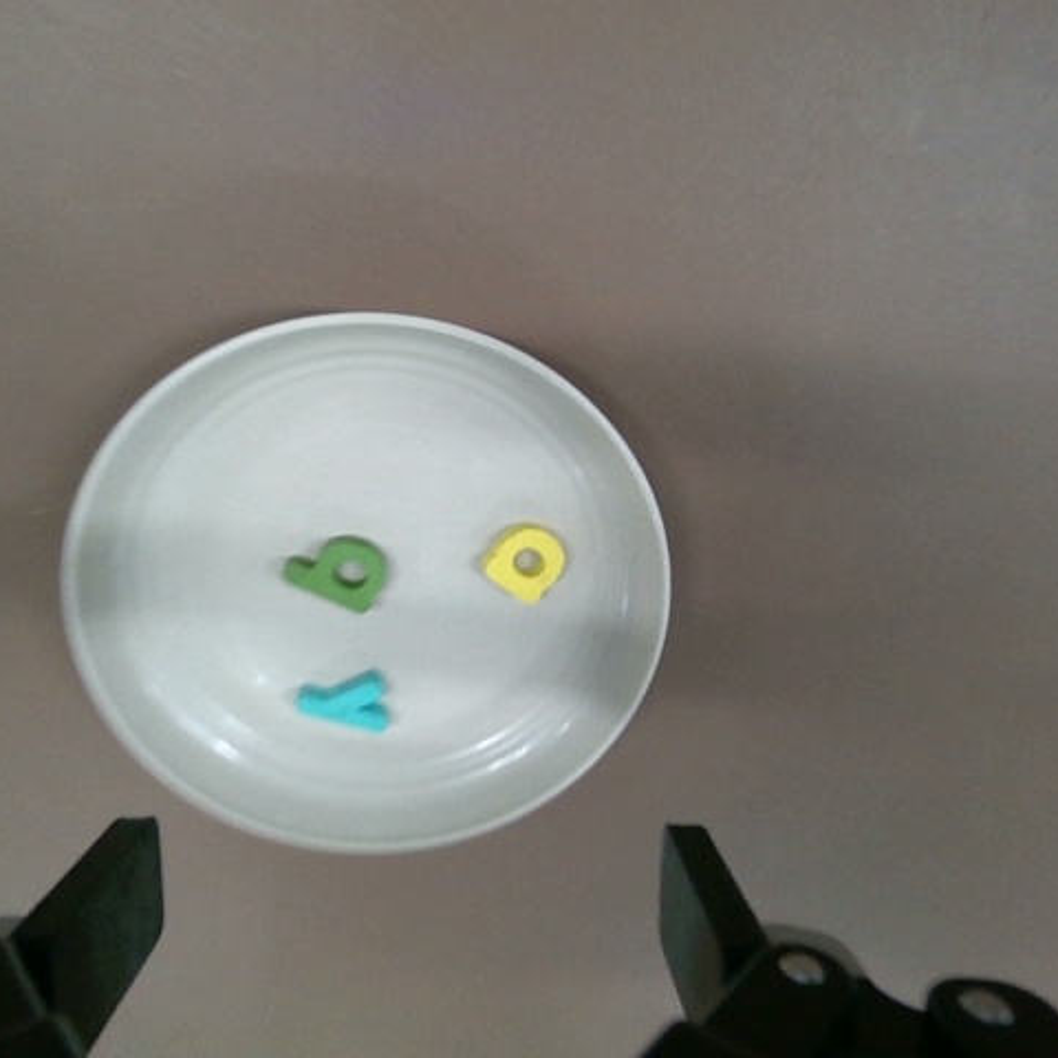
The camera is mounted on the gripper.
The width across the beige plate located at (362, 419) works out to 19.8 centimeters.
